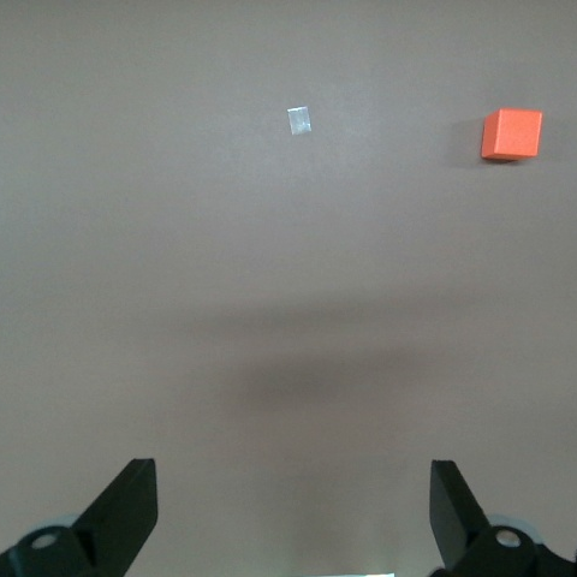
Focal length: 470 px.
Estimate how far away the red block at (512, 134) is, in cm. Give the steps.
Physical size ≈ 6.1 cm
Endpoints: (483, 131), (538, 137)
Size in pixels = √((538 - 483)² + (137 - 131)²) = 55 px
Depth = focal length · physical size / size in pixels = 470 · 6.1 / 55 = 52.1 cm
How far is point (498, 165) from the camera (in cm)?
57.1
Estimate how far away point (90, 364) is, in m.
0.617
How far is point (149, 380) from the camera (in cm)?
62.3
